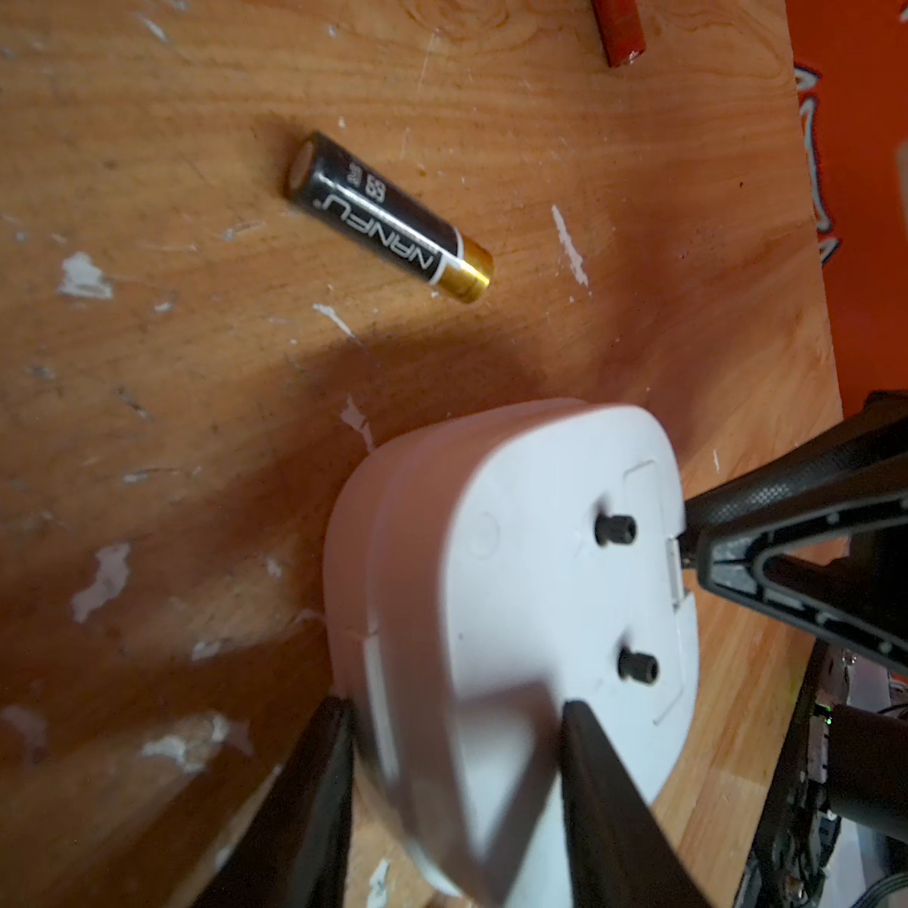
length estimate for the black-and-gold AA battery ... 49 mm
